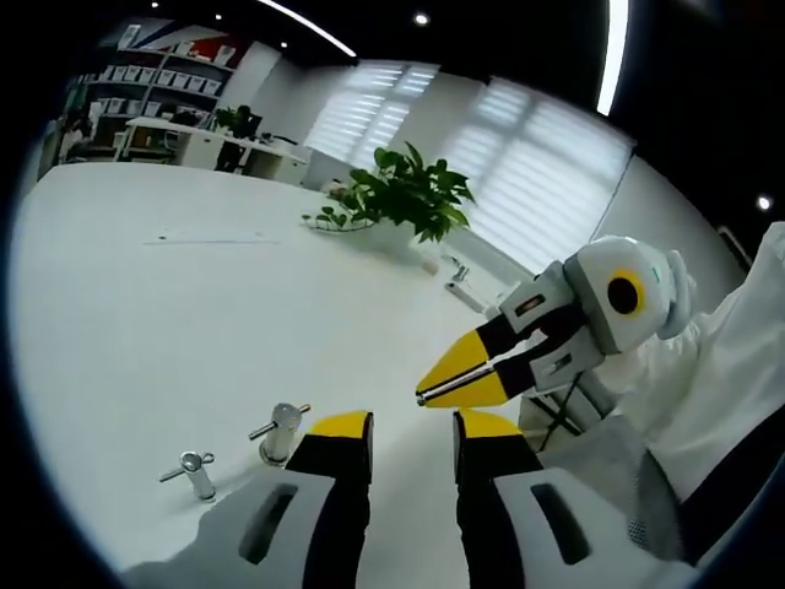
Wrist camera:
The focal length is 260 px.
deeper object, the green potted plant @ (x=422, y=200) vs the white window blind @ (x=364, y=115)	the white window blind
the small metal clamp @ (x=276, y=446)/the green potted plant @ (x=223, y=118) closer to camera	the small metal clamp
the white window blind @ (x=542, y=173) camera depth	2.008 metres
